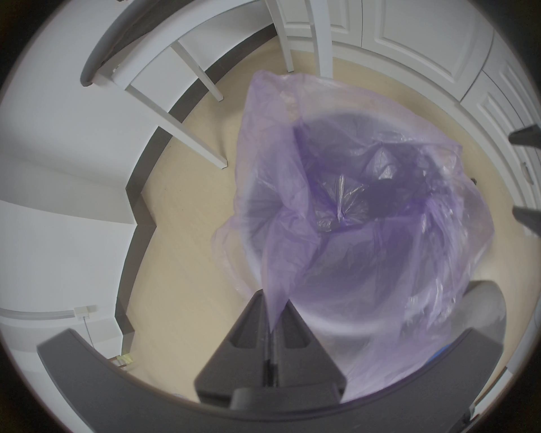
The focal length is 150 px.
[request] The spot at 146,163 or the spot at 194,201: which one is farther away from the camera?
[reply] the spot at 146,163
[request] The spot at 173,334 or the spot at 142,147: which one is farther away from the camera?
[reply] the spot at 142,147
[request] The spot at 184,258 or the spot at 148,197: which one is farther away from the camera?
[reply] the spot at 148,197
[request] Range to the spot at 238,284?
[reply] 15.5 inches
[request] Estimate, in the real 3D scene, the distance from the spot at 146,163 to the spot at 194,201.
[reply] 17.2 inches
